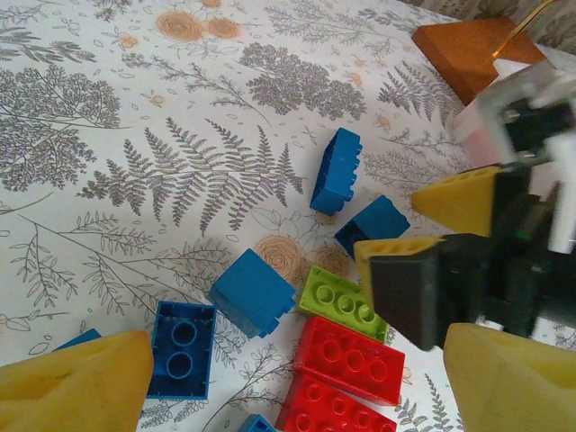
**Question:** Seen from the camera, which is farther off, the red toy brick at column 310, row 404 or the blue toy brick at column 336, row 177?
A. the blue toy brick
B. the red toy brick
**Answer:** A

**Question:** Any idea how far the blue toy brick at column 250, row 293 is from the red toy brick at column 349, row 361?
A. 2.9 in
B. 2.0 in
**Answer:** A

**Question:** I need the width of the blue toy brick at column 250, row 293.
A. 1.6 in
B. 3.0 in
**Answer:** A

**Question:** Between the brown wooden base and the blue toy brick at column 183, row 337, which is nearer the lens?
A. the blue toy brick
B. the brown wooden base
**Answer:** A

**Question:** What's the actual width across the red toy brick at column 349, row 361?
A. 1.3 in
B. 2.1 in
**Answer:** A

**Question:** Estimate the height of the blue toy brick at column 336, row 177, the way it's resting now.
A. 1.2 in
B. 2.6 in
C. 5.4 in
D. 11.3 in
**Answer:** A

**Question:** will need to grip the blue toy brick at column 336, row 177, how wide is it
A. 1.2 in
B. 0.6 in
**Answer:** A

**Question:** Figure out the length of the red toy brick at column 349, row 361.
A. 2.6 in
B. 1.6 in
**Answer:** A

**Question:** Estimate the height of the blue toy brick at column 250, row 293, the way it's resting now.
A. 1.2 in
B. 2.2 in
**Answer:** A

